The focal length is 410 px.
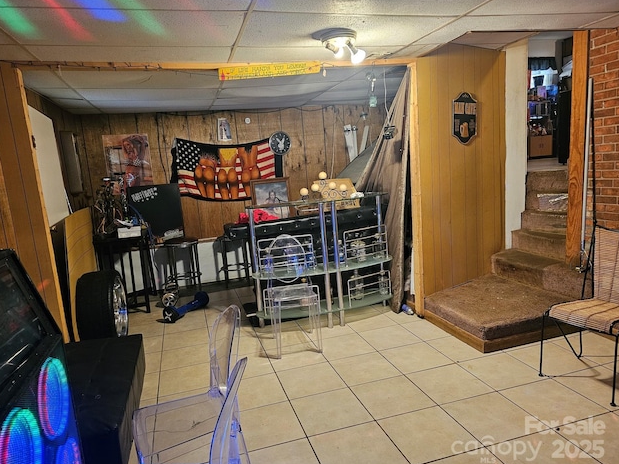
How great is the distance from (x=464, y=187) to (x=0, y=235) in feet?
12.3

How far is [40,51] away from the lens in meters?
2.61

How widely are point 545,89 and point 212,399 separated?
7.34m

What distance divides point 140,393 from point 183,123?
3.83 m

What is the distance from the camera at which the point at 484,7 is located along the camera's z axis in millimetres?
2496

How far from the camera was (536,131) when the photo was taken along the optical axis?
668cm

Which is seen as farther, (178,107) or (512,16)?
(178,107)

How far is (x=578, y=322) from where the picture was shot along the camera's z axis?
2539 mm

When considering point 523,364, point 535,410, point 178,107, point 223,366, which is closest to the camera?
point 223,366

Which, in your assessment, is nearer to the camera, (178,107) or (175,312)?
(175,312)

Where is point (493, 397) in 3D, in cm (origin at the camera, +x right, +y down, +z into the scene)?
(112, 101, 251)

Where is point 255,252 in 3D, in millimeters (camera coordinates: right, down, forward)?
(-486, 185, 3708)

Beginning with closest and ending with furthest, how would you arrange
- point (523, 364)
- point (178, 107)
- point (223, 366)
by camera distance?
point (223, 366) → point (523, 364) → point (178, 107)

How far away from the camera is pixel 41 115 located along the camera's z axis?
3678mm

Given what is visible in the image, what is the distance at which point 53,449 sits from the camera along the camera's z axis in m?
1.22

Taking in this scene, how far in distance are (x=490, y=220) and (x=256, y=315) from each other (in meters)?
2.44

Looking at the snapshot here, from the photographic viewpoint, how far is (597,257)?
2.91 m

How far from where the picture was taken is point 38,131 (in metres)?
3.46

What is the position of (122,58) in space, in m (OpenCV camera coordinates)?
(-1.31, -1.22, 2.89)

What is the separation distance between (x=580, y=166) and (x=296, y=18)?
2592mm

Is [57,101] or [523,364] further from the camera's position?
[57,101]

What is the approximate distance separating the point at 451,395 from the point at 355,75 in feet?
10.1

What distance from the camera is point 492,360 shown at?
9.76 ft
